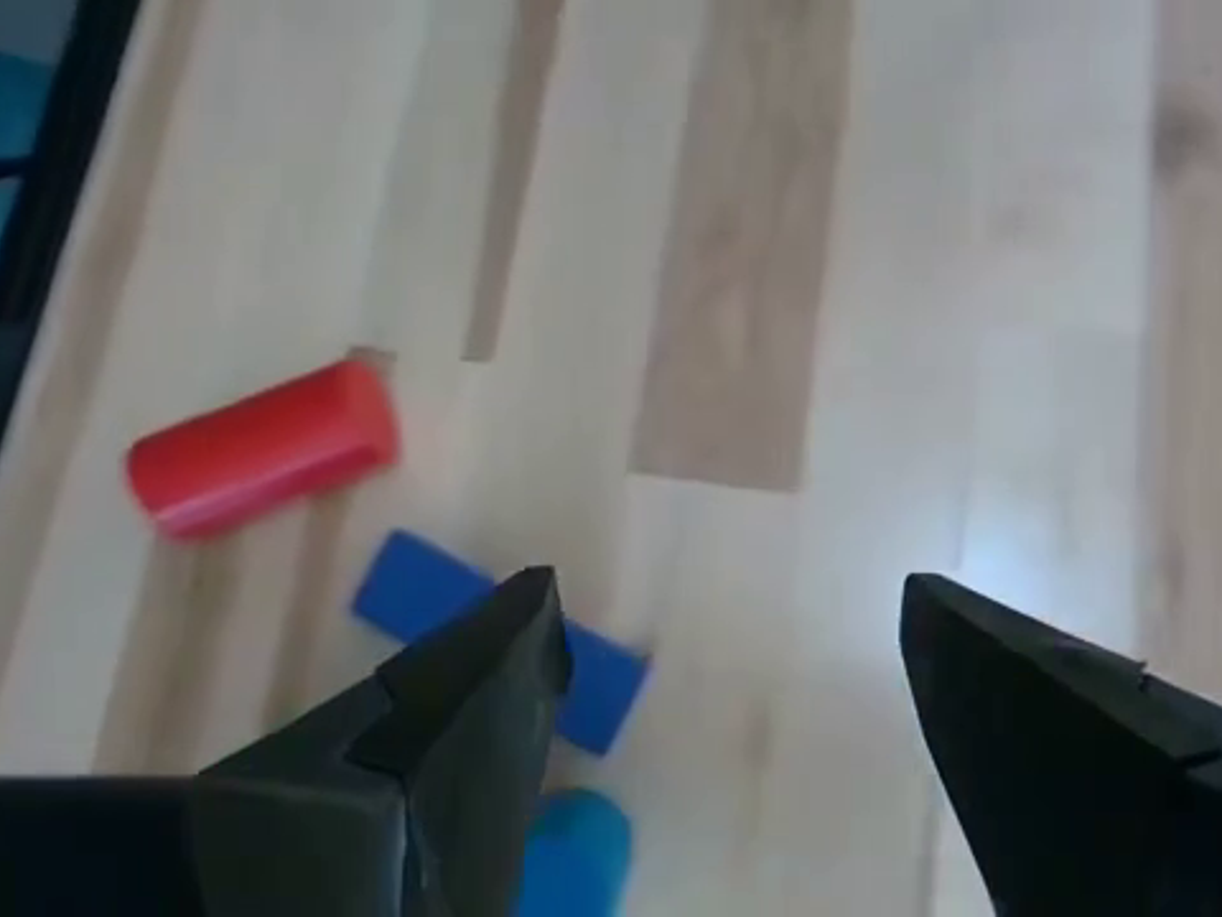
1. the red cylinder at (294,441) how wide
about 27 mm
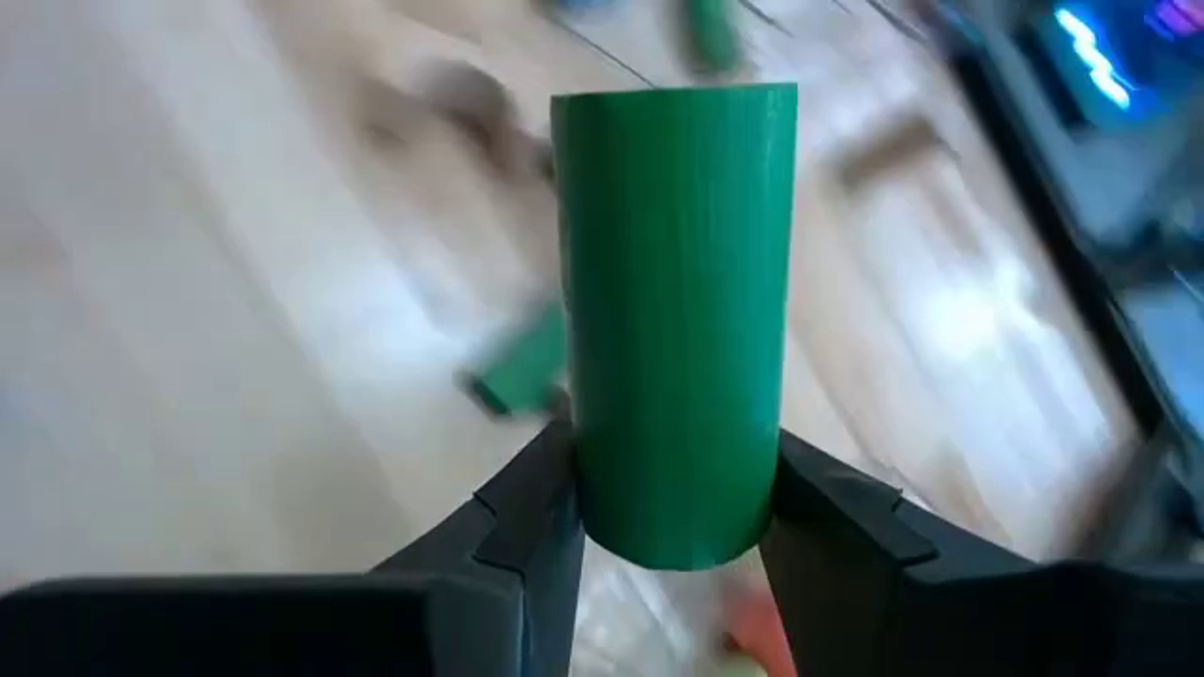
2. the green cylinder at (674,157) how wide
about 28 mm
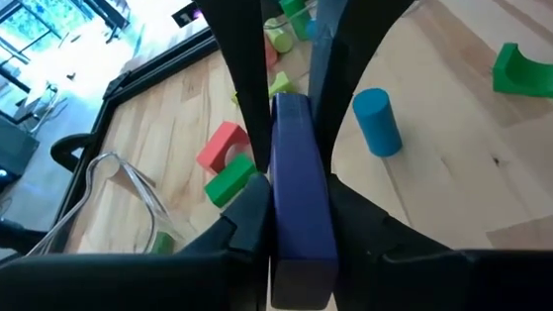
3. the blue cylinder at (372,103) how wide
about 27 mm
